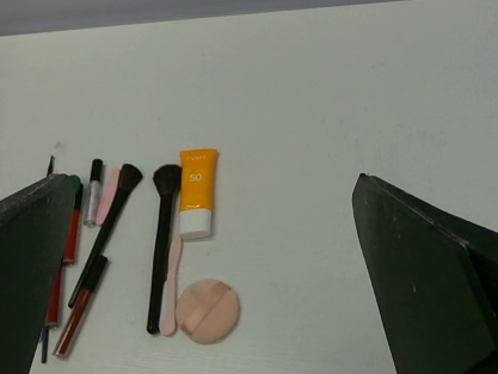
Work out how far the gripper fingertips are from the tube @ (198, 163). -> 0.397 m
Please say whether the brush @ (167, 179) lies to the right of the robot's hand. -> no
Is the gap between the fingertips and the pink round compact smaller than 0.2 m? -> no
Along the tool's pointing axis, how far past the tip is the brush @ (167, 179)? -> 0.220 m
